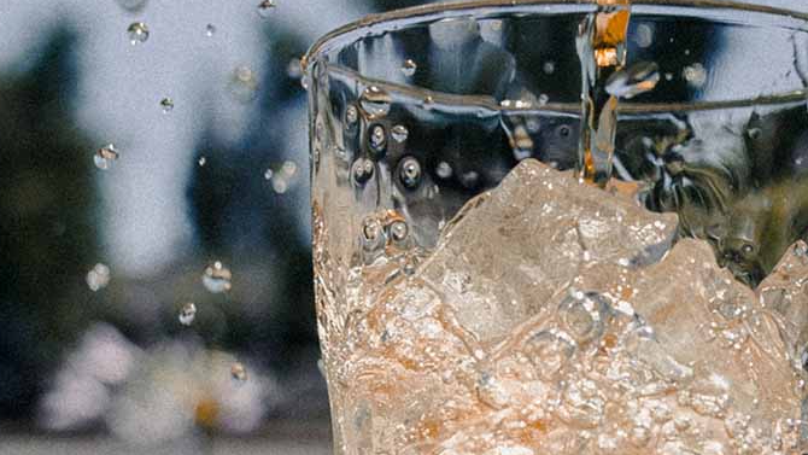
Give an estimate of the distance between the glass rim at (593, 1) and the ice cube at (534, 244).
Just about 3.6 centimeters.

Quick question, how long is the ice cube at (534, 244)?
3.7 centimeters or so.

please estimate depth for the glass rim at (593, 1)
Somewhere near 27.6 centimeters.

